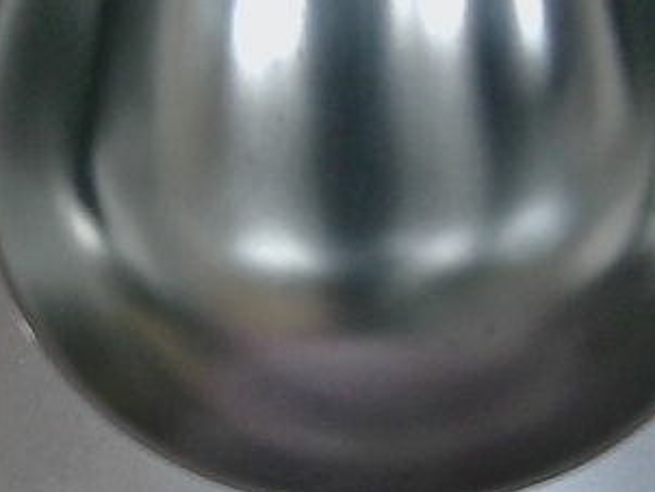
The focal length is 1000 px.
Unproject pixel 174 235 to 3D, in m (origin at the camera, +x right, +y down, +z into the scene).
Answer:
(-0.015, -0.001, 0.098)

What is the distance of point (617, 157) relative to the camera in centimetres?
10.3

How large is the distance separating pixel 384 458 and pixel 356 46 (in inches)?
1.64

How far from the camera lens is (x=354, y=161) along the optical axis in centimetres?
9.6

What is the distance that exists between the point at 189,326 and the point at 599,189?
0.142 ft

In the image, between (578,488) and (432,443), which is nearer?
(432,443)

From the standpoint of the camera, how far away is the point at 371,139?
0.314ft

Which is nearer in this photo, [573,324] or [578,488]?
[573,324]

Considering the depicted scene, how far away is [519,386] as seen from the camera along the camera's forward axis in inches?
4.02

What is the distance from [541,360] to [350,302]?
2.1cm

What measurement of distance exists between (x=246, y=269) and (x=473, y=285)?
0.073 ft

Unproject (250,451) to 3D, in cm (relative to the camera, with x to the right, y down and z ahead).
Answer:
(-0.8, 2.2, 10.6)

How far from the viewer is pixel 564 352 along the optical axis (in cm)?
10.3

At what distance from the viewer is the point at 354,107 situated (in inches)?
3.75

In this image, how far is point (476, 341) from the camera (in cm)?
10.0

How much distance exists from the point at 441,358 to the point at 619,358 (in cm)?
2.0

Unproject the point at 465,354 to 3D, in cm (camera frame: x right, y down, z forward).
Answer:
(1.4, 1.1, 10.0)

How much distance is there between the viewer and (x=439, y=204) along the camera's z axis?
97 mm

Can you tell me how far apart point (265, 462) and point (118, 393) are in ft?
0.06

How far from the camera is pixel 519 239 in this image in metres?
0.10
